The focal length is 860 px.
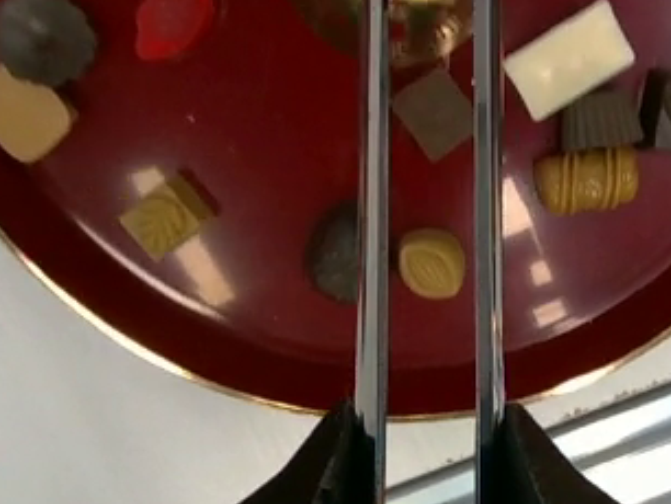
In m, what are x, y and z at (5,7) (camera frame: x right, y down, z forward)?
(-0.095, -0.071, 0.272)

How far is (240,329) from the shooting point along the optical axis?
0.310m

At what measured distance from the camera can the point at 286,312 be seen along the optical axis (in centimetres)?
30.9

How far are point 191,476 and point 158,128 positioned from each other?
0.432 ft

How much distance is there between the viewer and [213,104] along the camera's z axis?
0.959 feet

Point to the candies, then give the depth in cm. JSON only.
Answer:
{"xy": [569, 55], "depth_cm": 26.1}

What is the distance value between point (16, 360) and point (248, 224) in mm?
102

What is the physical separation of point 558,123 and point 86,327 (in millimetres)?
181

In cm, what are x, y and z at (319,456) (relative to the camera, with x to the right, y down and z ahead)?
(-0.2, 2.8, 11.8)

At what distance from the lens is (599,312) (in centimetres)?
29.5

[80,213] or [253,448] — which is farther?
[253,448]

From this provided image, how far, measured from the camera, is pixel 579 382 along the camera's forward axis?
0.279m

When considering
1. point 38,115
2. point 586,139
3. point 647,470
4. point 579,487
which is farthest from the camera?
point 647,470

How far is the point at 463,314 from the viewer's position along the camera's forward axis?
301mm

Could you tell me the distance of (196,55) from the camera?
28.9 centimetres

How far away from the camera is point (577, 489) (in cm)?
10.1

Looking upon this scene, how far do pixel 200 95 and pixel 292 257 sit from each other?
0.061 metres

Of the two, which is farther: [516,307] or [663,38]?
[516,307]
